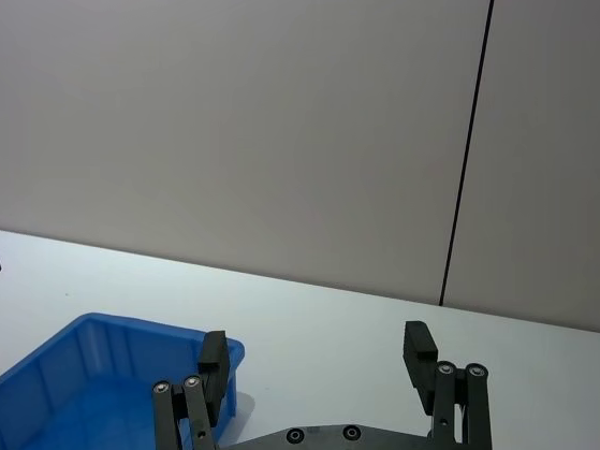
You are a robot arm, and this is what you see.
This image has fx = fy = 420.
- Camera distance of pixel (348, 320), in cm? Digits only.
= 54.2
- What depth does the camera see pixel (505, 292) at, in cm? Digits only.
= 54.9
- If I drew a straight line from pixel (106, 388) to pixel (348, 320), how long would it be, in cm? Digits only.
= 28.6
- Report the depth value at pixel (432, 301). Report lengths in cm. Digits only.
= 58.6
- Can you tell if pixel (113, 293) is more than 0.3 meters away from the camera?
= yes
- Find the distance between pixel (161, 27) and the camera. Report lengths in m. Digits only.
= 0.567
